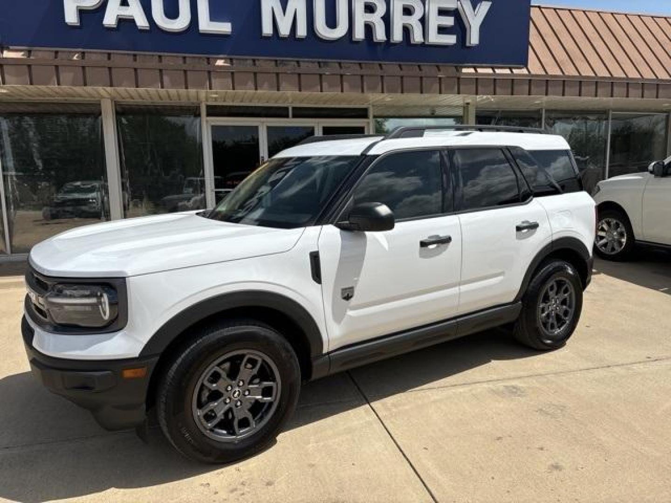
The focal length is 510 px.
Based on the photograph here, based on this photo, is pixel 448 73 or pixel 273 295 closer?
pixel 273 295

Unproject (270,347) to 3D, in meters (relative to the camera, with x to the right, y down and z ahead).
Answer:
(-0.37, 0.55, 2.93)

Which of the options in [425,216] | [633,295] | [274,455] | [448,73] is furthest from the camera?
[448,73]

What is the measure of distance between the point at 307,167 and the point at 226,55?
468 centimetres

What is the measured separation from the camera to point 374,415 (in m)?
3.46

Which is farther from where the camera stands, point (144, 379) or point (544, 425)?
point (544, 425)

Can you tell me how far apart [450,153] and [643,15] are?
1032cm

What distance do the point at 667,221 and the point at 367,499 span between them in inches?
268

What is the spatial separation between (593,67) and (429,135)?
7.50m

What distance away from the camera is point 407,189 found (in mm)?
3566

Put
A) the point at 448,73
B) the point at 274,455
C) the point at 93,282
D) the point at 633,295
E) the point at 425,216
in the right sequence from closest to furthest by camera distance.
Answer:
the point at 93,282 < the point at 274,455 < the point at 425,216 < the point at 633,295 < the point at 448,73

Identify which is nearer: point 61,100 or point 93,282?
point 93,282

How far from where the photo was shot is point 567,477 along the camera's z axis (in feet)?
9.10

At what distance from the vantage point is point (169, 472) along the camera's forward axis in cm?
287

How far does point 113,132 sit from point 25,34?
6.74ft

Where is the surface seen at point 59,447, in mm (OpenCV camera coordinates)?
(-1692, 1203, 3145)

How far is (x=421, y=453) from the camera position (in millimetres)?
3010

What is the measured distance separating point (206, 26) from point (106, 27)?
4.36ft

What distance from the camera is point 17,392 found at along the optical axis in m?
3.84

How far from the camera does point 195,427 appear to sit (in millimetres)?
2777

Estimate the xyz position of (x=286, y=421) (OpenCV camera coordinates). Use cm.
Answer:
(-30, 103, 311)

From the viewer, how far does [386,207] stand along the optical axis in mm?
3143

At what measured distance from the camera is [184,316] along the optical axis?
104 inches
